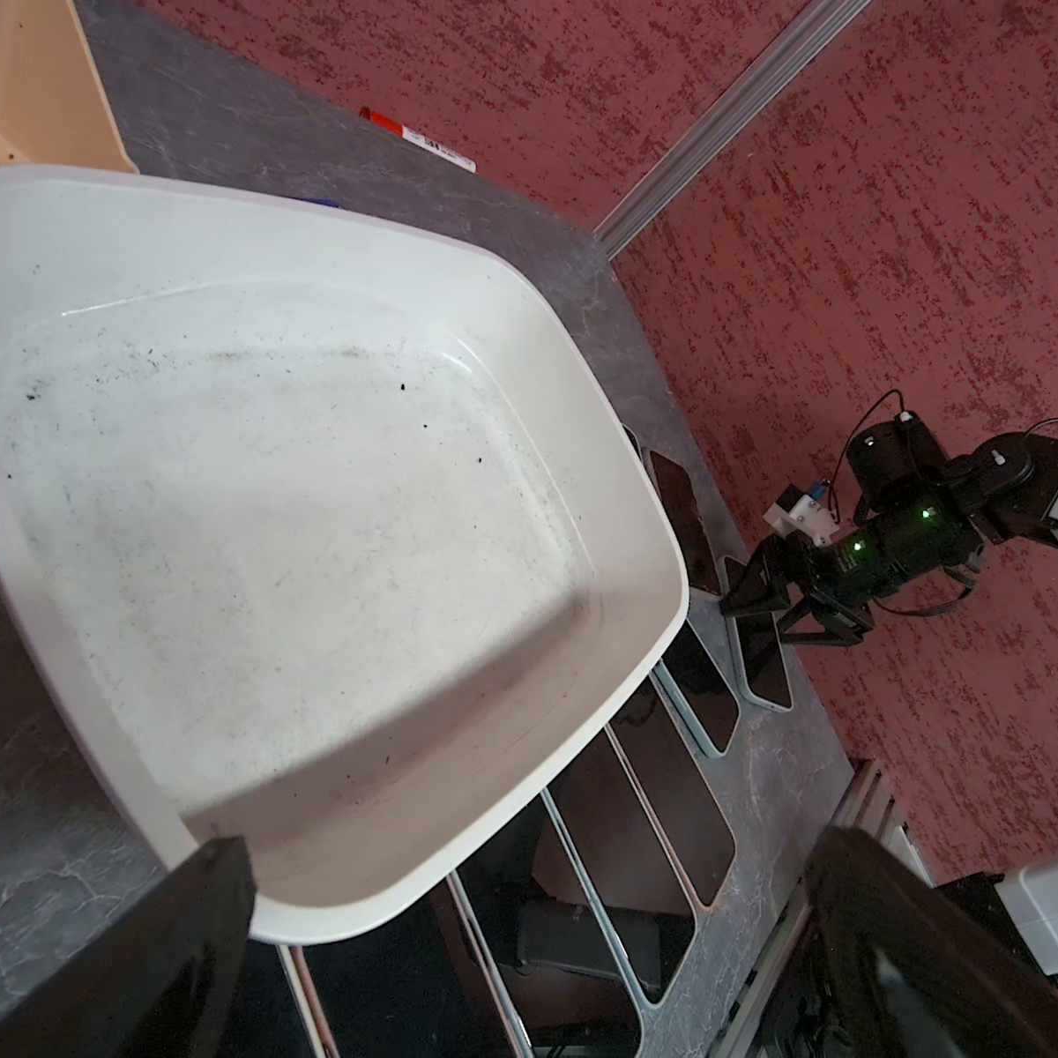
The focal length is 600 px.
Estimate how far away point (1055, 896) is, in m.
0.352
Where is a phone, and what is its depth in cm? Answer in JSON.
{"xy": [686, 504], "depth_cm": 64.1}
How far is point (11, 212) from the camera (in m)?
0.204
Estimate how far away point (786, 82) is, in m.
0.702
